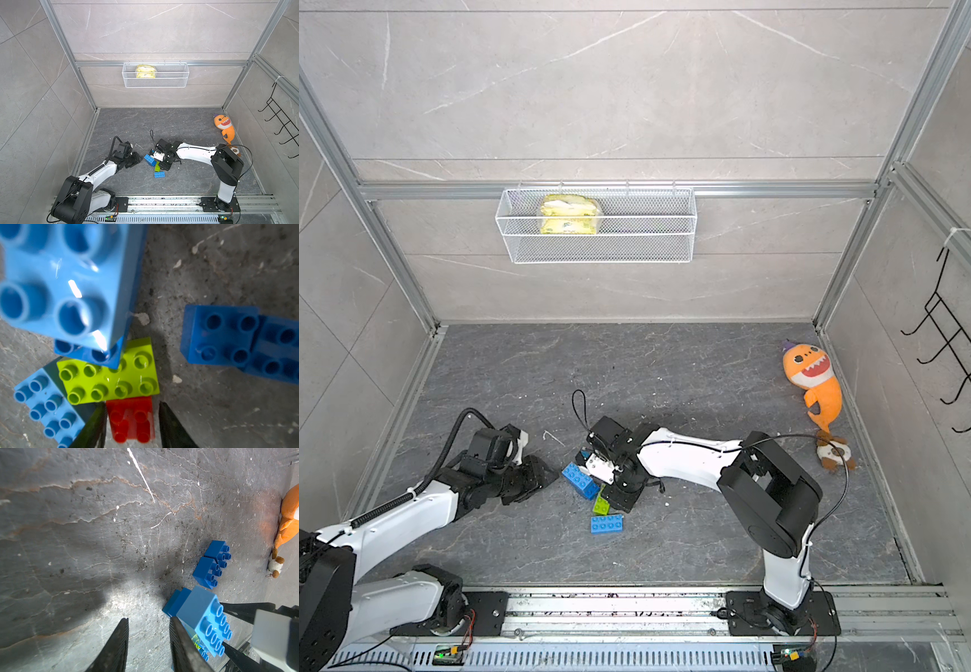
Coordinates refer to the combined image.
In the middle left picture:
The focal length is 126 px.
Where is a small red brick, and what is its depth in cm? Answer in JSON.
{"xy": [130, 420], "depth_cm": 8.6}
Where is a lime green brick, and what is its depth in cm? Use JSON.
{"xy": [109, 378], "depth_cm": 8.0}
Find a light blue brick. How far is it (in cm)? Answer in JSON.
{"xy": [58, 282], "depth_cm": 3.2}
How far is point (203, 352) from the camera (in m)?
0.07
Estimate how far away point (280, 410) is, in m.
0.10
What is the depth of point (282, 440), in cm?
10.1
